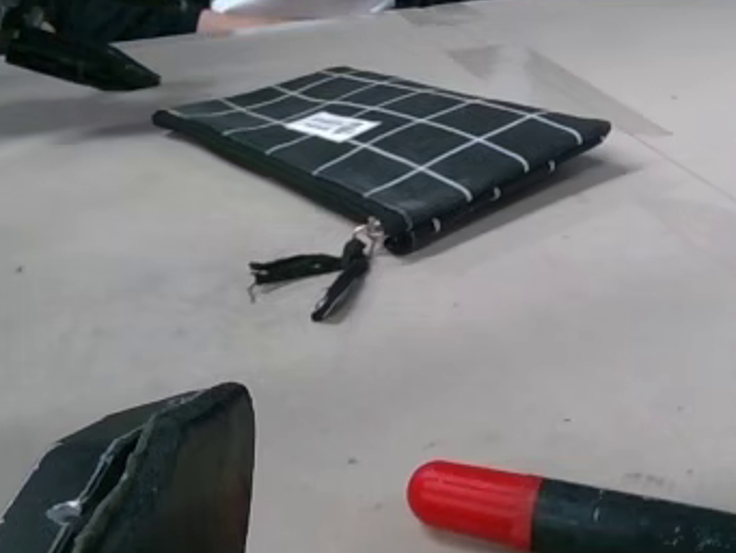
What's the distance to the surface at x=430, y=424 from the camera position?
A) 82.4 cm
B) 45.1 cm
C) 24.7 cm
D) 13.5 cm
C)
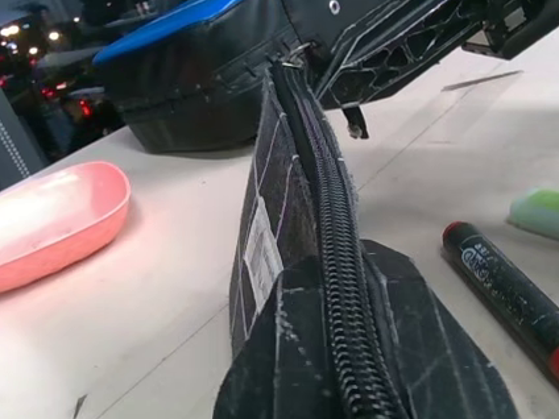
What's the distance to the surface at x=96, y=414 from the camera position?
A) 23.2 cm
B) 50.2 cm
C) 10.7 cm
A)
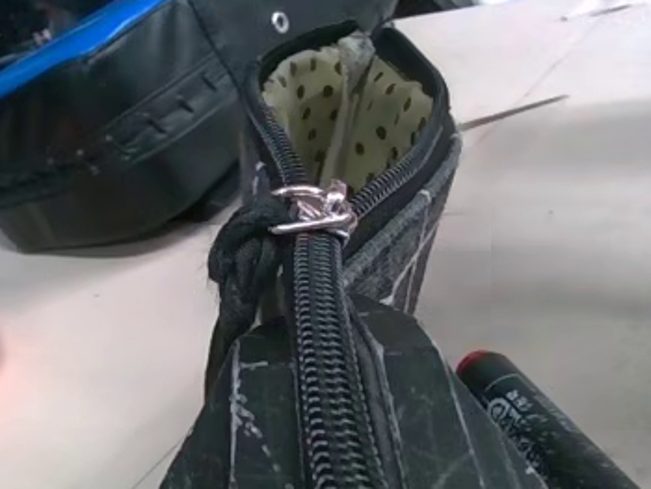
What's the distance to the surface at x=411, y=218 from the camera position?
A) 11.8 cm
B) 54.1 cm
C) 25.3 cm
A)
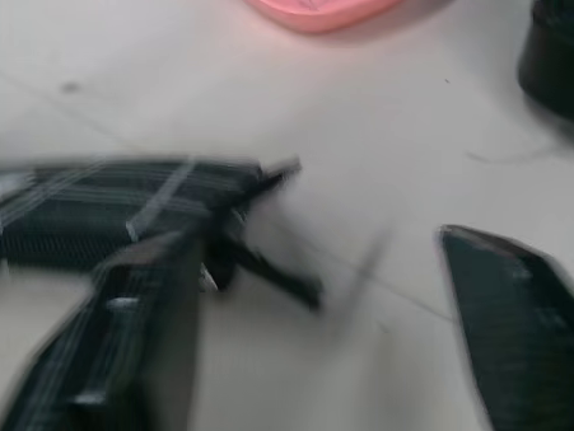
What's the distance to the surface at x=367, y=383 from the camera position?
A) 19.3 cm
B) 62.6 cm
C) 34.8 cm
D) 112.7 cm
A)
